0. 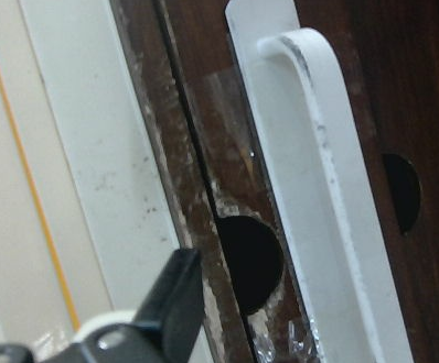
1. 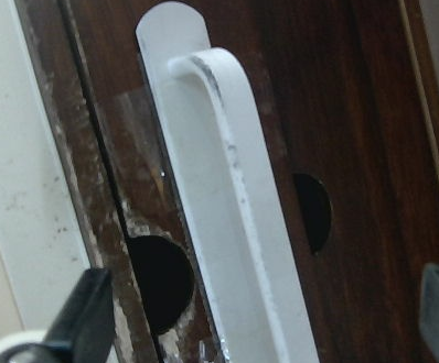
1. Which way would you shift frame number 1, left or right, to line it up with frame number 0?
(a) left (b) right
b
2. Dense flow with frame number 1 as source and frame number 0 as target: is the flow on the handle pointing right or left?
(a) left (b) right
b
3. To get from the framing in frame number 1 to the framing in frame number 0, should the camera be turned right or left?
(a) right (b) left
b
